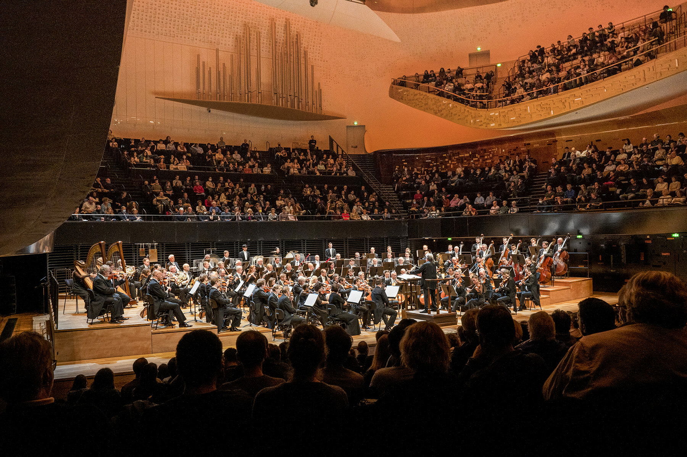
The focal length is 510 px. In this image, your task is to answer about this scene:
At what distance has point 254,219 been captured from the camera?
66.0 ft

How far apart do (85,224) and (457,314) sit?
12131 mm

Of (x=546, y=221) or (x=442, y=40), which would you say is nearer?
(x=546, y=221)

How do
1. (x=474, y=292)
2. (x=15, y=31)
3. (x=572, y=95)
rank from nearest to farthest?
(x=15, y=31) → (x=474, y=292) → (x=572, y=95)

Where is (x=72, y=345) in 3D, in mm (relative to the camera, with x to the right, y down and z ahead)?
(-5225, 2265, 9797)

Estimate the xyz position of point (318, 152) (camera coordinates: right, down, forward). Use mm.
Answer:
(-1351, -4094, 27438)

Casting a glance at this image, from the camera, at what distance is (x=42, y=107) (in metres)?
2.08

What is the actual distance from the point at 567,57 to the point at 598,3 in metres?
4.44

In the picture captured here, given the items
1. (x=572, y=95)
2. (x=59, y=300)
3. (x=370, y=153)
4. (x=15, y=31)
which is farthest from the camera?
(x=370, y=153)

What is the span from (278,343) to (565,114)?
16569mm

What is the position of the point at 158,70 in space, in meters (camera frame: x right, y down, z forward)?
(-9.14, -7.79, 25.05)

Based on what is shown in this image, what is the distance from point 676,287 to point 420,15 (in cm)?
2862

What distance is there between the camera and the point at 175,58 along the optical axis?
2539 cm

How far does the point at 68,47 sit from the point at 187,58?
26.2m

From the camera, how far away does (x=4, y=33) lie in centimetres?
156

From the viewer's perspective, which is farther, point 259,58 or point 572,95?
point 259,58

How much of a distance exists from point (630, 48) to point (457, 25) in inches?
396

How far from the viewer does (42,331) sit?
11195mm

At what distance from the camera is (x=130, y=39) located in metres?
24.4

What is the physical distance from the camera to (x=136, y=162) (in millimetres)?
20766

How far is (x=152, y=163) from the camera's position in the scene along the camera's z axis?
21016mm

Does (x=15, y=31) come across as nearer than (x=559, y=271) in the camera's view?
Yes

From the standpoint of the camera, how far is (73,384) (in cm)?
486
